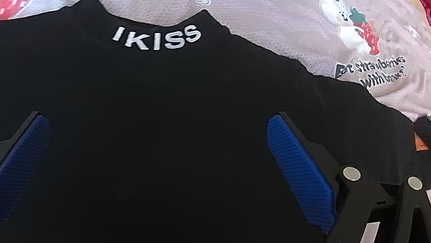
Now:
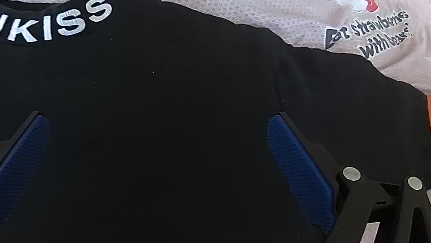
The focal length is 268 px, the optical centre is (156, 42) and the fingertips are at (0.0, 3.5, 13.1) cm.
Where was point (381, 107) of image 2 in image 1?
[374, 123]
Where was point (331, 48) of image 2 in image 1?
[340, 78]
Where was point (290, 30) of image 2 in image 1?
[312, 63]
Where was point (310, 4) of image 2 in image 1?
[327, 45]
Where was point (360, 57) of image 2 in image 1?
[361, 86]
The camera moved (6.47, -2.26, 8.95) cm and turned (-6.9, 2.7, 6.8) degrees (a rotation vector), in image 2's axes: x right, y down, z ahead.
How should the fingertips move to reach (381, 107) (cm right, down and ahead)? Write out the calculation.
In image 1: (374, 123)
Lens distortion: noticeable, but triangulation still works here
Corrected for the turn = (374, 123) rotated by (6.9, -2.7, -6.8) degrees = (355, 63)
Shift in y = 63 - 107 = -44 px
Pixels from centre = 63 - 42 = 21 px
Depth = (focal length × move down - pixels from centre × move ahead) / shift = (268 × (-2.26) - 21 × 8.95) / (-44) = (-605.68 - 187.95) / (-44) = -793.63 / (-44) = 18.0 cm
Right of the camera ≈ 21.4 cm
Down from the camera ≈ 6.1 cm
From the fingertips = (right, down, depth) - fingertips = (21.4, 6.1, 18.0) - (0.0, 3.5, 13.1) = (21.4, 2.6, 4.9) cm
Between the fingers? no
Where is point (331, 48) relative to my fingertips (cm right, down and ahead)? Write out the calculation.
In image 1: (340, 78)
Lens distortion: too large to triangulate
Depth by eye ≈ 22.0 cm
Right of the camera ≈ 17.1 cm
Down from the camera ≈ 0.6 cm
From the fingertips = (right, down, depth) - fingertips = (17.1, 0.6, 22.0) - (0.0, 3.5, 13.1) = (17.1, -2.9, 8.9) cm
Between the fingers? no
